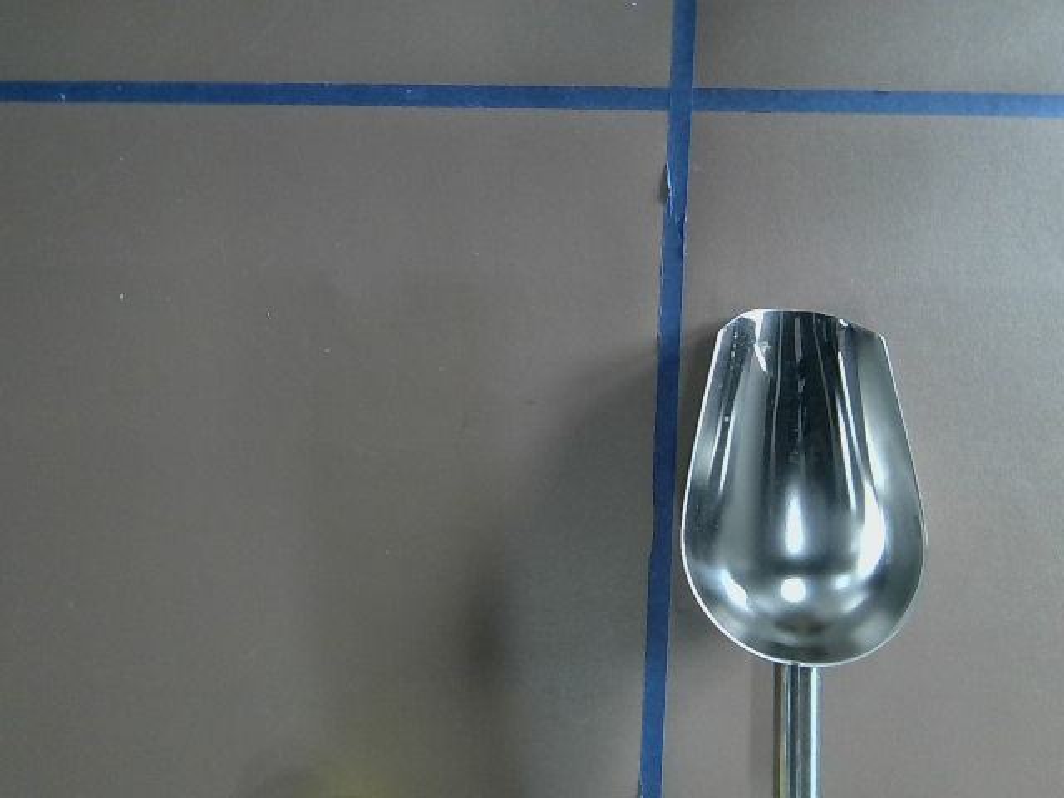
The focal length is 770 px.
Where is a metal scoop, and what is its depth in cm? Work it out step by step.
Location: (802, 501)
Edges: (682, 553), (923, 553)
Apparent size = 923 − 682 = 241 px
Physical size ≈ 9.7 cm
Distance = focal length × physical size / apparent size = 770 × 9.7 / 241 = 31.0 cm
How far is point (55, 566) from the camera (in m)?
0.369
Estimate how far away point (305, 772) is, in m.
0.367
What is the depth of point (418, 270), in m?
0.354
